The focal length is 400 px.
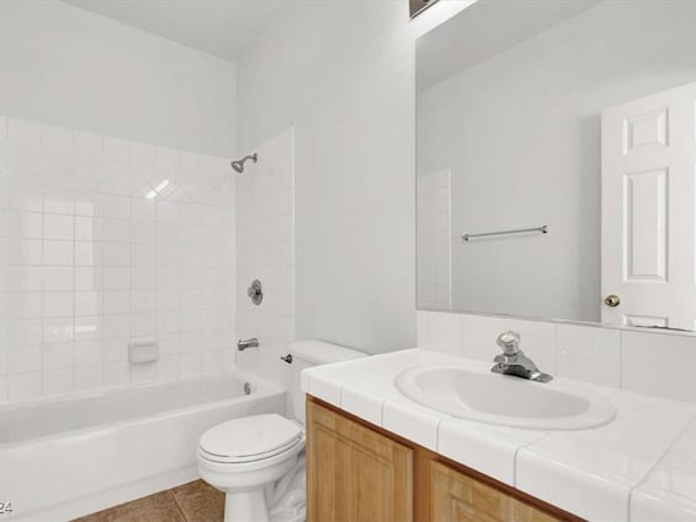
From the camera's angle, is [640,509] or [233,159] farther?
[233,159]

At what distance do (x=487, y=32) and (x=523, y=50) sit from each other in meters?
0.16

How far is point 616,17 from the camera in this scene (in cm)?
102

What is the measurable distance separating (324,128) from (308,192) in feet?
1.11

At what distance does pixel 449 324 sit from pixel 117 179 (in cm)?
217

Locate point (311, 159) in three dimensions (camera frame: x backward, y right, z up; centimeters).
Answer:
(-205, -19, 52)

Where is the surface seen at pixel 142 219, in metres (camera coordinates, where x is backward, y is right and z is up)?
(-2.49, -1.31, 0.26)

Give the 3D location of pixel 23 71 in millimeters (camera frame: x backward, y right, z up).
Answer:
(-2103, -1765, 1031)

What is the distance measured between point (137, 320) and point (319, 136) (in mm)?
1608

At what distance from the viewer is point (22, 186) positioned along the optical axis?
2100 mm

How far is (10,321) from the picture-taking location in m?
2.05

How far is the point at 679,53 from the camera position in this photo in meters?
0.92

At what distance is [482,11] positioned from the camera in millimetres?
1307

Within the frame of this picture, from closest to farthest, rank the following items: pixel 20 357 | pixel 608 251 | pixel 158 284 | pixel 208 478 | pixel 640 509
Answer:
pixel 640 509
pixel 608 251
pixel 208 478
pixel 20 357
pixel 158 284

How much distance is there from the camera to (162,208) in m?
2.57

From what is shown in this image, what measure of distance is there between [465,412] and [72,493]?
178 centimetres

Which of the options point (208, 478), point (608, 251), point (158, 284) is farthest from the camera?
point (158, 284)

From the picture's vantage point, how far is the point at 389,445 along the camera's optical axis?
0.87 meters

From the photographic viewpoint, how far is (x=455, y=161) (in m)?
1.41

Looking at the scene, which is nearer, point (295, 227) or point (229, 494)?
point (229, 494)

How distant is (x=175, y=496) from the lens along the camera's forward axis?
6.19ft

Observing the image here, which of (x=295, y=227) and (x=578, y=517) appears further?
(x=295, y=227)

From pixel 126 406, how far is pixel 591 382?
242 cm
